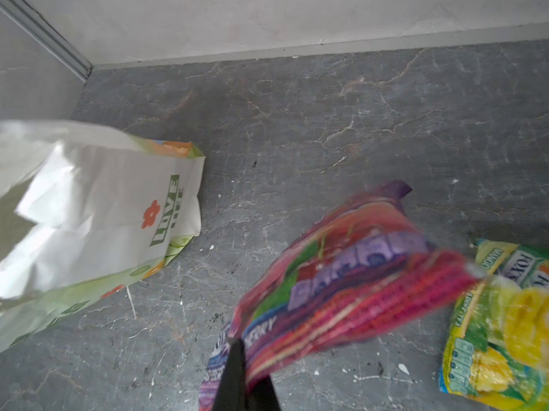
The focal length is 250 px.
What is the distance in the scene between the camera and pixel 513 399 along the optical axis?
0.632ft

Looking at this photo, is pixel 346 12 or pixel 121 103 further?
pixel 121 103

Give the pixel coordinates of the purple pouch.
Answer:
(351, 283)

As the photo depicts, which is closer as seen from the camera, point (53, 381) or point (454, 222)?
point (454, 222)

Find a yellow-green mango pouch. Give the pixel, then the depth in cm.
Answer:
[532, 328], 19.3 cm

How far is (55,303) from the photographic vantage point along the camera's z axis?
17.3cm

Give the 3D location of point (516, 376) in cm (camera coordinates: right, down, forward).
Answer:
(16.6, 11.2, 19.1)

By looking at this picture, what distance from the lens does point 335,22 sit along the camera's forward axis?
36.6cm

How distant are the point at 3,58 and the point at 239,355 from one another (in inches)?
30.09

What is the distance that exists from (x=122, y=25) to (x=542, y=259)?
666 mm

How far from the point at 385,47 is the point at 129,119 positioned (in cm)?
44.3

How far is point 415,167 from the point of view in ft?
0.95

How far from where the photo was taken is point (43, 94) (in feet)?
1.79

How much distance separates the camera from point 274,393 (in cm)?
6.6

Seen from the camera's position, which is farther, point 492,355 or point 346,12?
point 346,12

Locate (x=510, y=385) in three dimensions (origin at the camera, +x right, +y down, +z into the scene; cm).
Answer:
(16.4, 11.9, 19.2)

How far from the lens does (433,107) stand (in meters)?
0.30

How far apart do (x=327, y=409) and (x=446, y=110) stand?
0.32 meters

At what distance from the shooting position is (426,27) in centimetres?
34.2
